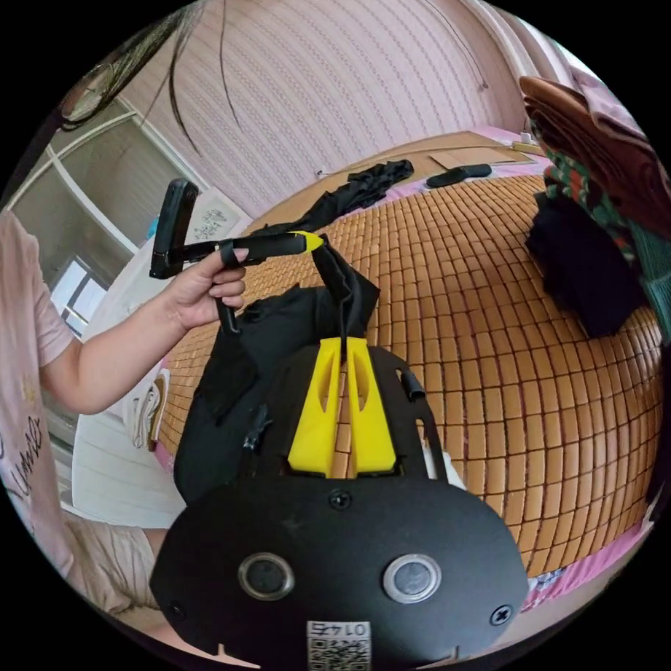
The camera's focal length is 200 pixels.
How far from the camera would you say the point at (386, 427) is? Round it. Say it as you would aloud.
Answer: seven centimetres
need distance the point at (386, 427) to the point at (393, 200)
Round it. Say it as you would aloud.
Answer: seventy-four centimetres
the depth at the point at (346, 213)? Round it. Say it as you would aloud.
Answer: seventy centimetres
Give the depth of the point at (511, 397) relative to the camera. Round it. Say it as you would aloud.
Answer: nineteen centimetres
how far away is the point at (387, 188) from the point at (511, 397)
Round it. Say it as you would aloud.
Answer: eighty-one centimetres
How much distance lies between the point at (411, 264) and the point at (346, 213), point to point? Round it. Say it as you would aloud.
Answer: forty-six centimetres
I need to know which is nearer the camera, the point at (411, 264) or the point at (229, 364).
Answer: the point at (411, 264)
Tell me the distance from the viewpoint to the point at (393, 200). Round it. Say it as you would aloud.
Answer: fifty-nine centimetres
